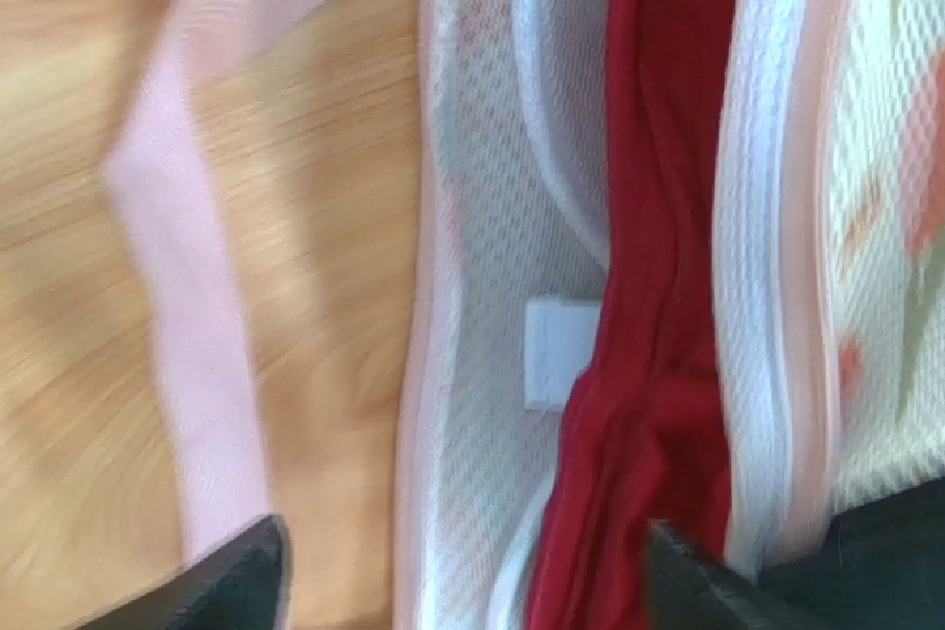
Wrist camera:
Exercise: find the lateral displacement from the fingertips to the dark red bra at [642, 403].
3.8 centimeters to the right
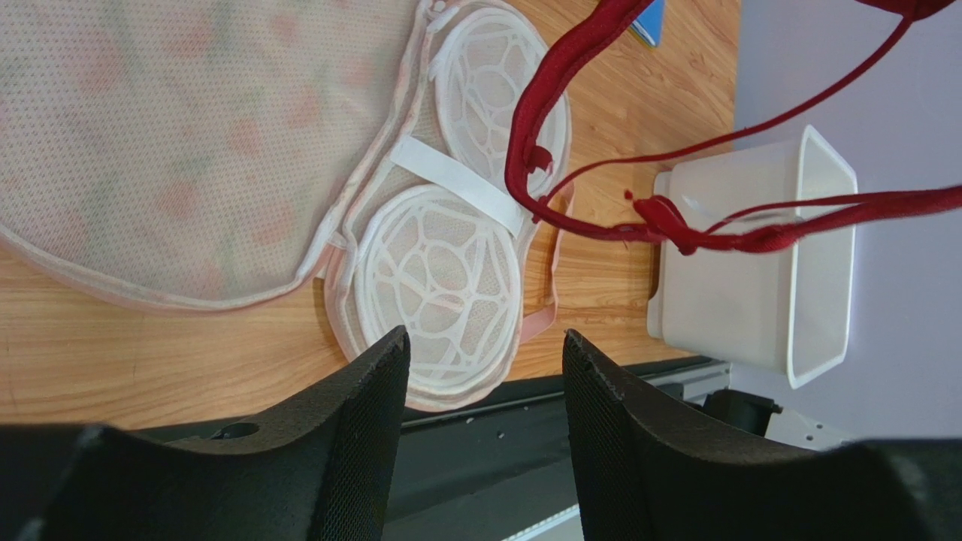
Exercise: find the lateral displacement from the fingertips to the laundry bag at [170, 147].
16.4 centimeters to the left
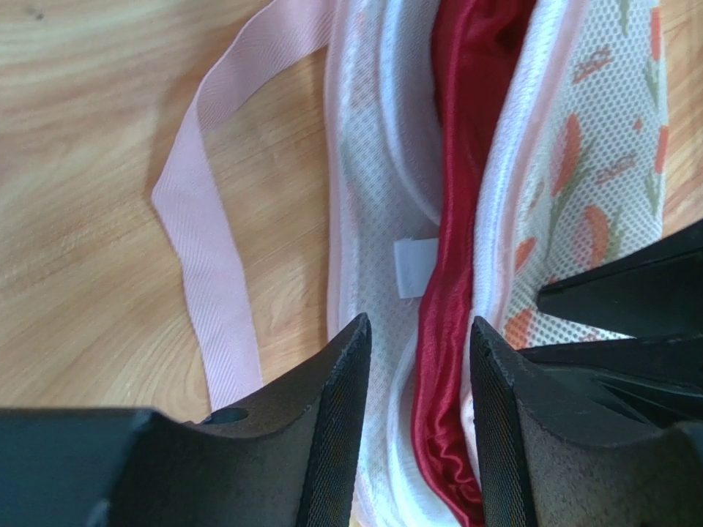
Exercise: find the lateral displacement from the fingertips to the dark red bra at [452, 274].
1.2 centimeters to the right
